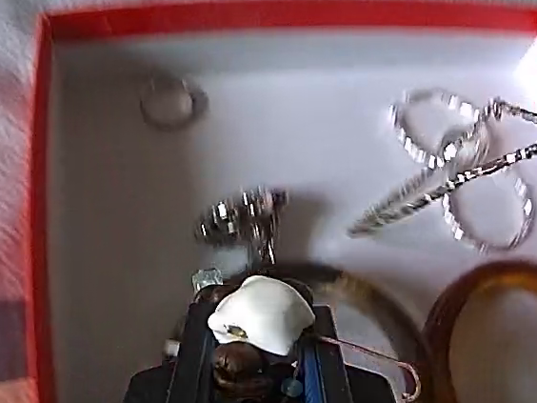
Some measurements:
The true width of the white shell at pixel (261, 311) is 1.7 cm.
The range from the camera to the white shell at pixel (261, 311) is 9.9 cm.
